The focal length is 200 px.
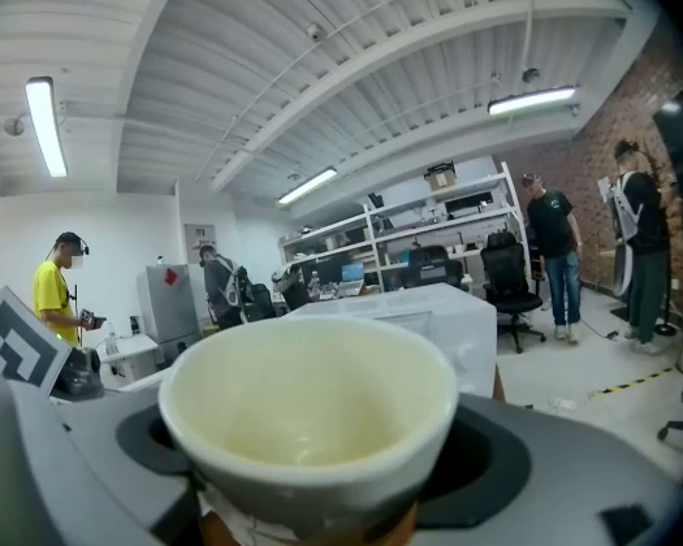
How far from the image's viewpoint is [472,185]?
7.041 feet

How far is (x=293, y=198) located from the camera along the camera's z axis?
3025mm

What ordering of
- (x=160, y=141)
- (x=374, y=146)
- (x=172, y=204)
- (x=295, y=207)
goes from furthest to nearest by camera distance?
(x=295, y=207)
(x=374, y=146)
(x=172, y=204)
(x=160, y=141)

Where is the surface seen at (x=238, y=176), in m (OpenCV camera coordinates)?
(-1.563, -1.539, 2.628)

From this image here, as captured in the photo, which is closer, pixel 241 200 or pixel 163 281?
pixel 163 281

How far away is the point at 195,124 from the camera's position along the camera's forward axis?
1414 mm

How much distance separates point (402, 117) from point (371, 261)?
2.052 metres

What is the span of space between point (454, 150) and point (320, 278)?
2.864m

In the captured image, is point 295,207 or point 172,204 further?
point 295,207

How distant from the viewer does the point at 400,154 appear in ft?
9.786

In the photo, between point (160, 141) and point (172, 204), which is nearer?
point (160, 141)

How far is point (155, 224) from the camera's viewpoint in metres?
1.891

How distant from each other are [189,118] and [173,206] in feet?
4.441

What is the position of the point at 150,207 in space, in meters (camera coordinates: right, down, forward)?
(-2.528, -0.922, 1.839)

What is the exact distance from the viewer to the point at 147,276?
4.580 ft

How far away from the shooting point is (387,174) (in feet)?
10.390

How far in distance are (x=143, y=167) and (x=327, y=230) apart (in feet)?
9.397

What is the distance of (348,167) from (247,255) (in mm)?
2249

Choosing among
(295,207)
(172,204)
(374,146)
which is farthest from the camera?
(295,207)

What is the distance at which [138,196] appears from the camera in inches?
67.07

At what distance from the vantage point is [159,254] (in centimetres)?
190.4

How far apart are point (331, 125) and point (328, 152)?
1.978ft

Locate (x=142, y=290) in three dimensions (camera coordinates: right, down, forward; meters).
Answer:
(-2.150, 0.185, 1.496)
